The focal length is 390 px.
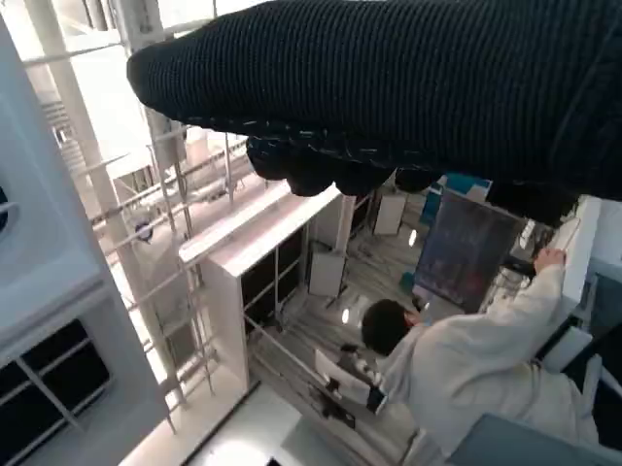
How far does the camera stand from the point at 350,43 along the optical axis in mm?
61

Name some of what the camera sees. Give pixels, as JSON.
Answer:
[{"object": "person", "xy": [466, 360]}]

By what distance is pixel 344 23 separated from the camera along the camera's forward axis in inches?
2.43
